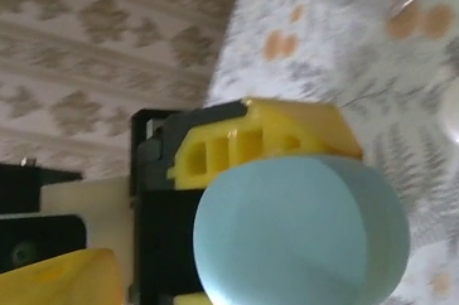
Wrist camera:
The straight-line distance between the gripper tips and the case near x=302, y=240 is 1.7 cm.
